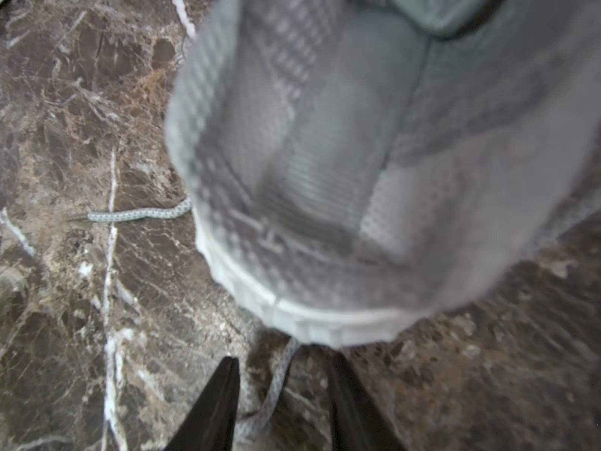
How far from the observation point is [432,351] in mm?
97

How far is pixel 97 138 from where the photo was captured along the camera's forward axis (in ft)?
0.45

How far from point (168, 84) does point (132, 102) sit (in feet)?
0.08

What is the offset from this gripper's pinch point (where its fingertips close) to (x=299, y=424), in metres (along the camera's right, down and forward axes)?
(0.007, 0.022, 0.005)

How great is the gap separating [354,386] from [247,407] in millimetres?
52

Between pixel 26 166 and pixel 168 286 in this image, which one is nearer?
pixel 168 286

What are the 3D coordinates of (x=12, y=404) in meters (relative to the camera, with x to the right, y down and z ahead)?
(-0.158, 0.091, 0.123)

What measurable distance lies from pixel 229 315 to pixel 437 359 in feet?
0.27

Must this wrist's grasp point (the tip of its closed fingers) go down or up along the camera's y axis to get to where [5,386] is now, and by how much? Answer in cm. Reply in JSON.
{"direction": "down", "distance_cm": 3.3}

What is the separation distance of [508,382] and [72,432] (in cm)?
19.1

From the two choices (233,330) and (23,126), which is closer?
(233,330)

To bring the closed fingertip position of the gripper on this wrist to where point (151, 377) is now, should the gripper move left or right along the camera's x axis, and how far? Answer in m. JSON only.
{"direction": "left", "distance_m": 0.062}

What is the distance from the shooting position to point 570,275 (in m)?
0.09

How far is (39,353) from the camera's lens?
0.409ft

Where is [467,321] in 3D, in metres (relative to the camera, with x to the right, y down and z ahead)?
(0.059, 0.032, 0.096)

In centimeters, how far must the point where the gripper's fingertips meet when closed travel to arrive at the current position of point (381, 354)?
3.9

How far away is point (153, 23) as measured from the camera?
14.0 centimetres

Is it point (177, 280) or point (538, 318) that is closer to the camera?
point (538, 318)

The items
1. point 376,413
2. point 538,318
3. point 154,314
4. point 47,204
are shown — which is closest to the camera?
point 376,413

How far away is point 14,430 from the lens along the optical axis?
0.12 metres

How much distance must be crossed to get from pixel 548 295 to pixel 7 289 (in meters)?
0.26

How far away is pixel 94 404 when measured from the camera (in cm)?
11.5

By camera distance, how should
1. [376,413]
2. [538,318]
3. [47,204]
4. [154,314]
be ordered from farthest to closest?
[47,204]
[154,314]
[538,318]
[376,413]

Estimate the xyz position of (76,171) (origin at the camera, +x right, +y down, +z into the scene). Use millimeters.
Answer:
(-131, -29, 136)

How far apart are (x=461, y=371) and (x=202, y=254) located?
0.365 ft

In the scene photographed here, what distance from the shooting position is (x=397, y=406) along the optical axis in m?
0.10

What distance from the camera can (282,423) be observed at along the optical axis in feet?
0.33
